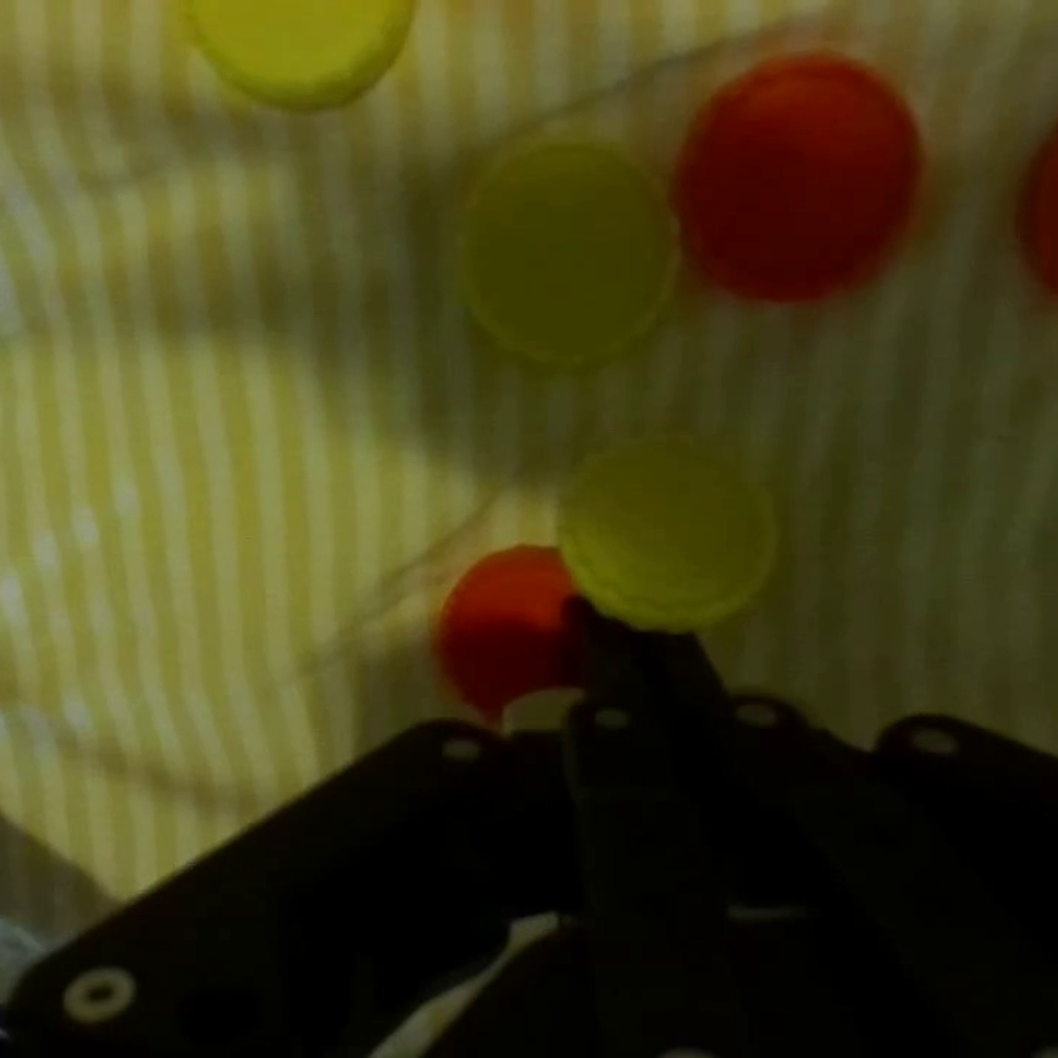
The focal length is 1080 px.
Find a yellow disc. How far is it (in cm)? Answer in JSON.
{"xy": [570, 229], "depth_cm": 15.3}
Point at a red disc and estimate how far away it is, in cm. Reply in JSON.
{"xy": [506, 607], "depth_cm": 17.0}
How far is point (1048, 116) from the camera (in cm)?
14.2
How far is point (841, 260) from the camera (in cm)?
14.9
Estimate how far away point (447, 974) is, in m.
0.117
